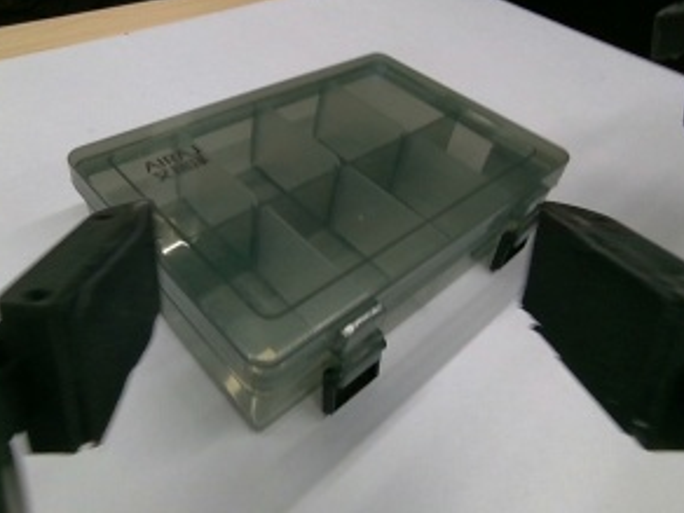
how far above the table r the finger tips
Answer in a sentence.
To bring its tips level with the table, the hand must descend 10.6 cm.
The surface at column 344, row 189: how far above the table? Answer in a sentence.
Measured up from the table, the surface at column 344, row 189 is at 3.7 cm.
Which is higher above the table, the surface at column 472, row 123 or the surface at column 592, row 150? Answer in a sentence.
The one that's higher is the surface at column 472, row 123.
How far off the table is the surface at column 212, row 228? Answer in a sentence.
The surface at column 212, row 228 is 4.4 cm above the table.
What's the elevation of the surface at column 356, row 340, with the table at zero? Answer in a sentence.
Measured up from the table, the surface at column 356, row 340 is at 3.8 cm.
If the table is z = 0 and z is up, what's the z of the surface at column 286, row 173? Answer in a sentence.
Measured up from the table, the surface at column 286, row 173 is at 3.5 cm.
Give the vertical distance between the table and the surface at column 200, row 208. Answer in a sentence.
Relative to the table, the height of the surface at column 200, row 208 is 4.4 cm.
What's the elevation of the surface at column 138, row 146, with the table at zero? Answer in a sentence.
The surface at column 138, row 146 is 4.5 cm above the table.
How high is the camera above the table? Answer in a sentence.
The lens's height over the table is 18.3 cm.
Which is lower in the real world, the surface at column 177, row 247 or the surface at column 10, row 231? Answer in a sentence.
The one that's lower is the surface at column 10, row 231.
